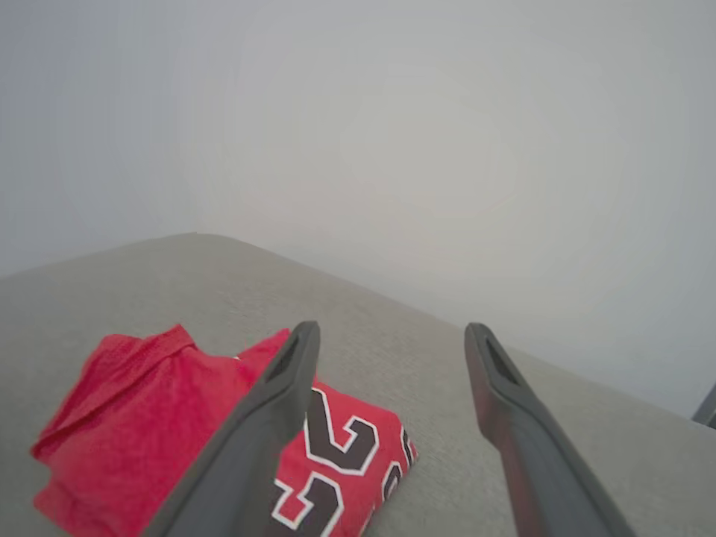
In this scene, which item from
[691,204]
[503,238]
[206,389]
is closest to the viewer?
[206,389]

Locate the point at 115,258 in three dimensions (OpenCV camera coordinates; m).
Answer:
(-0.350, -0.014, 0.552)

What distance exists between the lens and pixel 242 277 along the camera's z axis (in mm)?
512

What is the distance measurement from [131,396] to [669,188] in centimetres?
60.1

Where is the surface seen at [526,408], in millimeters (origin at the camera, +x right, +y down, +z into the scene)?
(36, 30, 74)

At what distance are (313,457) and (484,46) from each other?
523 millimetres

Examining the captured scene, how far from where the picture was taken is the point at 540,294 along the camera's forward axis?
1.822ft

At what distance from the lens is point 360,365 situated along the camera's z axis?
1.174 feet

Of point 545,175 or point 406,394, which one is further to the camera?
point 545,175

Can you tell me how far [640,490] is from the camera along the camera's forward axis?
0.836 ft

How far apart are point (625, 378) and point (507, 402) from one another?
2.004 feet

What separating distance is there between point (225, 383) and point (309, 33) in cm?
52.8

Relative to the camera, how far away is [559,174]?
1.592 feet

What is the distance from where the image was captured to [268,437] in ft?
0.24

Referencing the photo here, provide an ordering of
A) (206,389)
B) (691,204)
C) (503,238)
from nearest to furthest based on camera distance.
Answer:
(206,389)
(691,204)
(503,238)

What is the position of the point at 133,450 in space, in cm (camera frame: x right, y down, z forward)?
(-14.1, 11.5, 23.9)

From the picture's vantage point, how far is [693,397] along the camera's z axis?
48.8 centimetres

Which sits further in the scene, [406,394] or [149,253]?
[149,253]

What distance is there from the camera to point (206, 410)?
0.846 feet

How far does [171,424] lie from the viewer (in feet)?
0.83

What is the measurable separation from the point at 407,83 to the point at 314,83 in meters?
0.16

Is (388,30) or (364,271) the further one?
(364,271)

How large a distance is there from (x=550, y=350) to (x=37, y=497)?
62.0 centimetres
